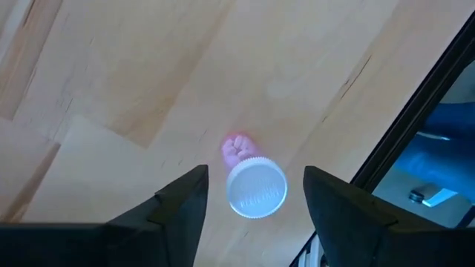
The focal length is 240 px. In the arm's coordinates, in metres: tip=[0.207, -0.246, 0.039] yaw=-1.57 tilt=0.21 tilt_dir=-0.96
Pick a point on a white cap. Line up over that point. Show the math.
White cap: at (256, 185)
Going straight down, the gripper lands at: (260, 176)
Error right in the picture ≈ -0.002 m
Error up in the picture ≈ -0.004 m
Picture right, in the arm's axes = (cos(yaw), sin(yaw)) = (cos(-1.57), sin(-1.57)) = (0.001, -1.000)
Picture up, in the arm's axes = (-sin(yaw), cos(yaw)) = (1.000, 0.001)
Move = error right × picture right + error up × picture up = -0.002 × (0.001, -1.000) + (-0.004) × (1.000, 0.001) = (-0.004, 0.002) m
Target = tip + move = (0.207, -0.246) + (-0.004, 0.002) = (0.203, -0.244) m
Length of the move = √((-0.004)² + 0.002²) = 0.004 m
Lined up to begin with (within 0.02 m)? 0.004 < 0.02, so yes
